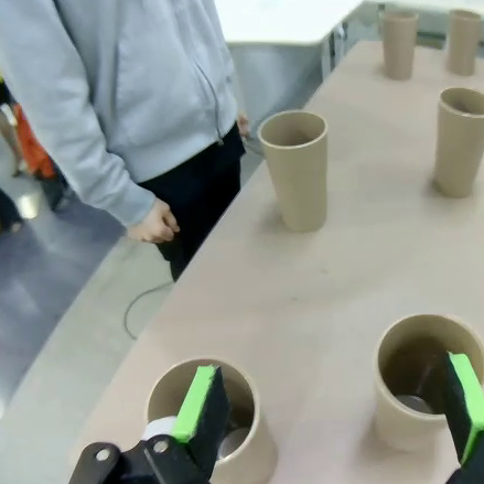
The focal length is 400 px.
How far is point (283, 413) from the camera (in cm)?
41.7
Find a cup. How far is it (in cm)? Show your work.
Pixel: (307, 207)
Edge pixels: (292, 110), (292, 229)
Apparent size = 229 − 110 = 119 px
Real size ≈ 17.0 cm
Depth = focal length × real size ÷ apparent size = 400 × 17.0 ÷ 119 = 57.1 cm
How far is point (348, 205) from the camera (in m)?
0.616
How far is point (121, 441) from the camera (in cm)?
40.2
